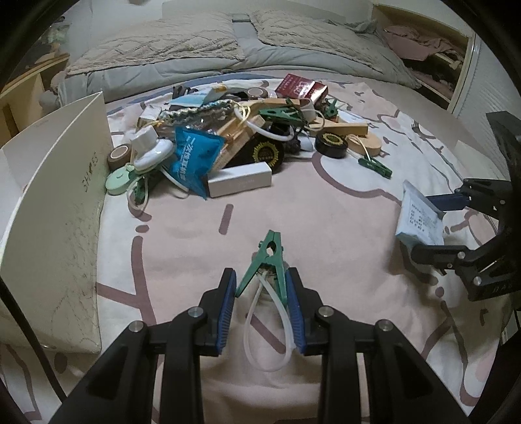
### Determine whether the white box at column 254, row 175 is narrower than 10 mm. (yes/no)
No

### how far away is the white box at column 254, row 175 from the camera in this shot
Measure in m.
About 0.185 m.

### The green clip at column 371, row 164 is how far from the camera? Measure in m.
Its depth is about 0.221 m.

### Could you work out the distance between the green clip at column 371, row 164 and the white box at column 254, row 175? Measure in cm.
Just about 15.7 cm.

